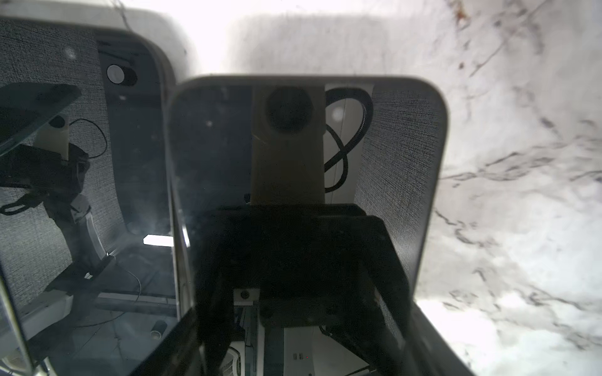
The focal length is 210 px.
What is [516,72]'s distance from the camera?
0.246 feet

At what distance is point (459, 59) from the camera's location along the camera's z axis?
0.074m

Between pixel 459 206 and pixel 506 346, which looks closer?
pixel 459 206

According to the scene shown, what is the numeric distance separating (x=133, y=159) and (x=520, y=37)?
0.147 meters

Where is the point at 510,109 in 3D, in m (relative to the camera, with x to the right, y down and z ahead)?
(0.082, -0.025, 0.078)

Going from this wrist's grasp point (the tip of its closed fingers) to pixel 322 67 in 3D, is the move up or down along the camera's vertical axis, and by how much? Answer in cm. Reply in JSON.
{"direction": "up", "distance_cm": 8.8}

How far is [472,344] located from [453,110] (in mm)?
112

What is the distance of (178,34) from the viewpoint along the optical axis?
2.77 inches

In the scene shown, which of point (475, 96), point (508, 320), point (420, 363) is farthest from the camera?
point (508, 320)

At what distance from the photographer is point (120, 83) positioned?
0.252 feet

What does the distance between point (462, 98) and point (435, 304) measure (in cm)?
8.8

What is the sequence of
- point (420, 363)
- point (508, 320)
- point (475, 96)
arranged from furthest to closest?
point (508, 320) → point (475, 96) → point (420, 363)

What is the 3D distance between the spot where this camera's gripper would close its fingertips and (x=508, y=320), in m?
0.109

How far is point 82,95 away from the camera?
0.255 feet

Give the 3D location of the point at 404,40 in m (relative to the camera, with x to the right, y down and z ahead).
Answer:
(0.038, -0.045, 0.072)

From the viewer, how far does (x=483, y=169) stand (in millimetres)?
84

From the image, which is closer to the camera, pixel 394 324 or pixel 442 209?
pixel 394 324

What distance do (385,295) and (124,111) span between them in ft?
0.368

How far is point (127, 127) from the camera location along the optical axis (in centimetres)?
8.1

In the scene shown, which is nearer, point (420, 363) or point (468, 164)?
point (420, 363)

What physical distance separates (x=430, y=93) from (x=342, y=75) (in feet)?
0.110

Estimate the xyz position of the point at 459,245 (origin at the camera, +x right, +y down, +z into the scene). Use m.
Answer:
(0.074, 0.027, 0.093)

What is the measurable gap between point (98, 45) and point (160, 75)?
0.023 meters

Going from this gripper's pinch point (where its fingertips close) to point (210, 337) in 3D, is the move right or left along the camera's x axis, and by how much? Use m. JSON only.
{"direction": "left", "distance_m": 0.025}

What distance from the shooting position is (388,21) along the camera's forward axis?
7.1cm

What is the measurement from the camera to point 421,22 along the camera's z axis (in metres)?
0.071

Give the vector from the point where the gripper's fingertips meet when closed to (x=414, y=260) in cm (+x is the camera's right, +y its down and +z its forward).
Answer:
(5.6, -1.7, 0.1)
